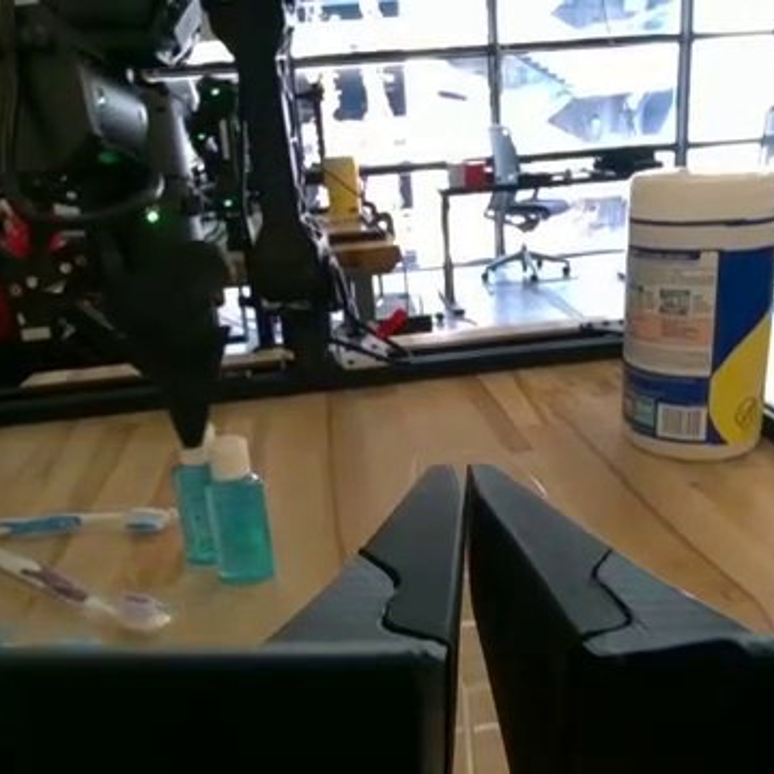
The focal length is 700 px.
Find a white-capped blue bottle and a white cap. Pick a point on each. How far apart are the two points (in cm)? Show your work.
White-capped blue bottle: at (241, 529), depth: about 40.9 cm
White cap: at (231, 465), depth: about 39.6 cm
Gap in the image plane: about 3.9 cm
Depth gap = 40.9 - 39.6 = 1.3 cm
Straight-line distance = sqrt(gap in the image plane^2 + depth gap^2) = sqrt(3.9^2 + 1.3^2) = 4.1 cm
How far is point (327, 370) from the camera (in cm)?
73.4
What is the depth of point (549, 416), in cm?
63.0
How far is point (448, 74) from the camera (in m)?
4.261
